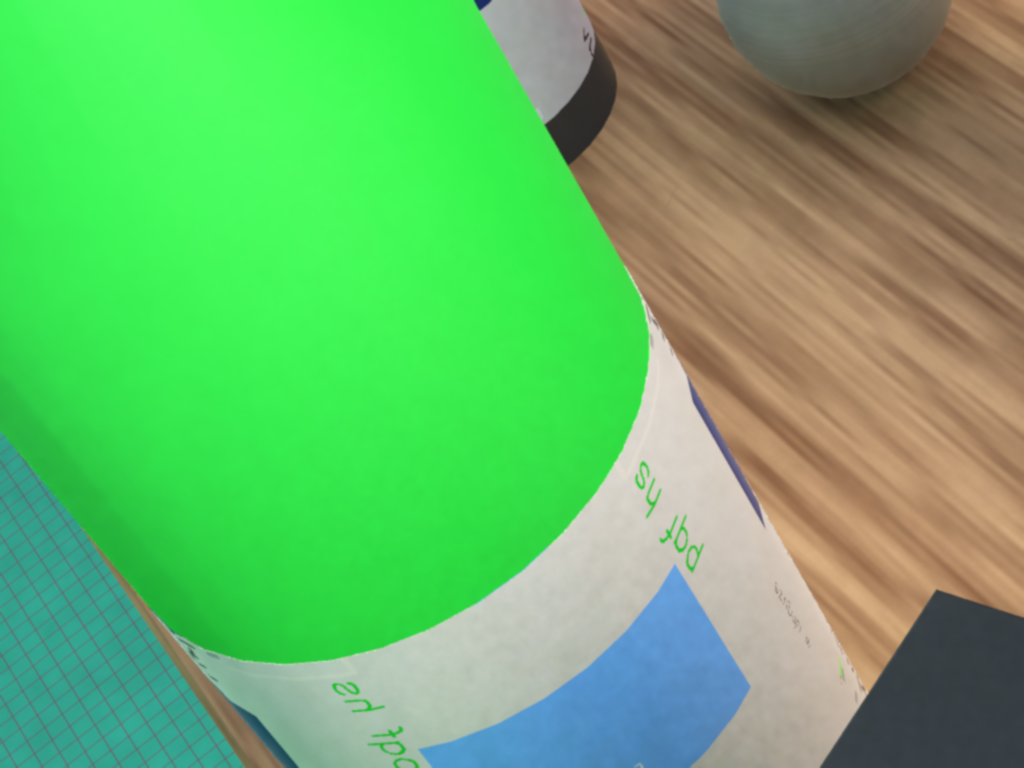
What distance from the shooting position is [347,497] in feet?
1.180

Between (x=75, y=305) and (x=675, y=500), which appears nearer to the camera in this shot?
(x=75, y=305)

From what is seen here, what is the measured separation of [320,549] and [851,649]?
8.15 inches

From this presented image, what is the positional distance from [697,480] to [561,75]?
283 mm

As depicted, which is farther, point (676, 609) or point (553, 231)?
point (676, 609)

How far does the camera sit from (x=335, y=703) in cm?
39.1

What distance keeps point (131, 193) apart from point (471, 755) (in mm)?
113

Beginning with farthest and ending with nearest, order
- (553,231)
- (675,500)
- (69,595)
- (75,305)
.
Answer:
1. (69,595)
2. (675,500)
3. (553,231)
4. (75,305)

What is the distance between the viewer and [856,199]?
0.633m

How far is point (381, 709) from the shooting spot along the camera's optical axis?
0.391 meters

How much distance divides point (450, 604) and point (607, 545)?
0.026 meters

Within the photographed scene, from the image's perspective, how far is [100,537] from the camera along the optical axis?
38.2 cm

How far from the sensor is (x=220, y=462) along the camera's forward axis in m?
0.353

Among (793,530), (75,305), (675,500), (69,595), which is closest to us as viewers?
(75,305)

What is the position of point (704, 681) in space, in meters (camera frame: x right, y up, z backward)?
(0.029, -0.045, -0.412)

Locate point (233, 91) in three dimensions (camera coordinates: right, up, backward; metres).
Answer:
(-0.033, 0.035, -0.326)

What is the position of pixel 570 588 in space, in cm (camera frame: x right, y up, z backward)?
(0.8, -2.9, -38.5)

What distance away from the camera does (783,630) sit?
1.413 ft

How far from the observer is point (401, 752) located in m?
0.398

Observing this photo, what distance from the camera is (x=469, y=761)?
0.399 meters

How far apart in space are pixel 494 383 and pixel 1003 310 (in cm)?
25.3

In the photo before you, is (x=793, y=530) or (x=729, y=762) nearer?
(x=729, y=762)

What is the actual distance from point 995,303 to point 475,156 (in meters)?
0.264
